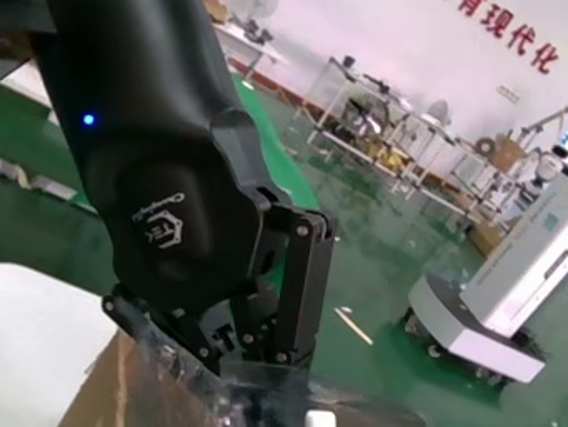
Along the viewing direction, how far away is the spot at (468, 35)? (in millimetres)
Looks like 6681 mm.
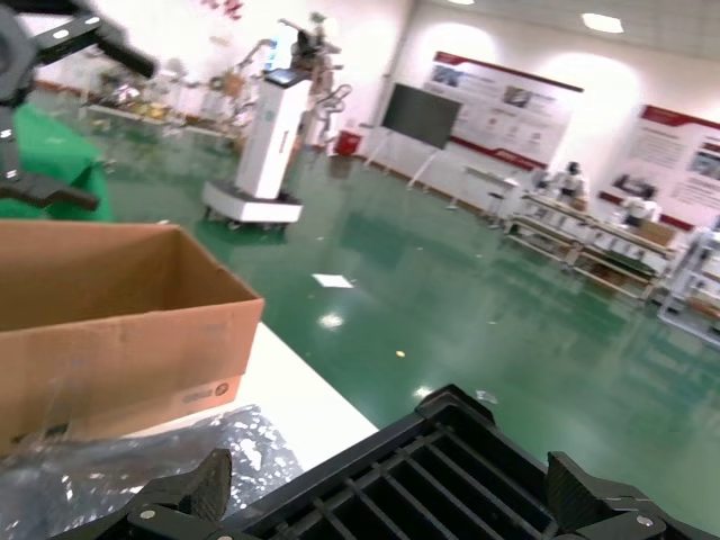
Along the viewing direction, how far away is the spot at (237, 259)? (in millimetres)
Looks like 2927 mm.
